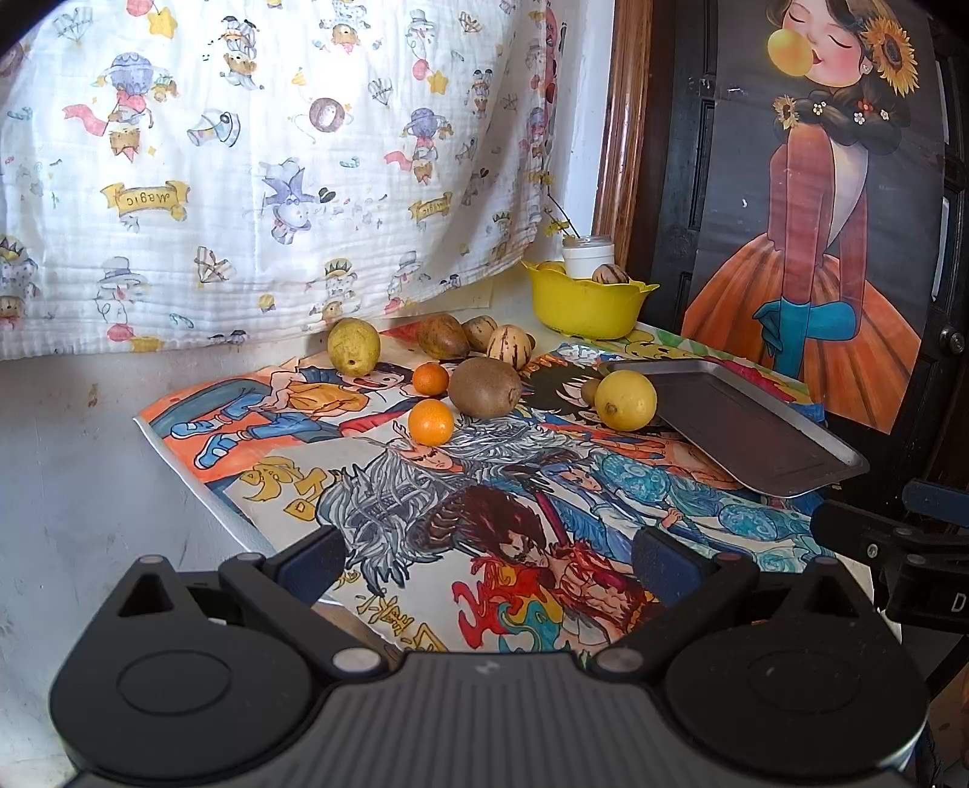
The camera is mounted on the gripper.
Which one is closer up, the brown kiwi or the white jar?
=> The brown kiwi.
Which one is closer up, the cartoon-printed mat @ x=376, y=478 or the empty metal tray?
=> The cartoon-printed mat.
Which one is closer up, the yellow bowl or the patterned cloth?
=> The patterned cloth.
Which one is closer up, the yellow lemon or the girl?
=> The yellow lemon.
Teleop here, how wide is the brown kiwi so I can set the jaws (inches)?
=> Best guess: 2.4 in.
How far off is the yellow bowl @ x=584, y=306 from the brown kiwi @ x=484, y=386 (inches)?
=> ~13.3 in
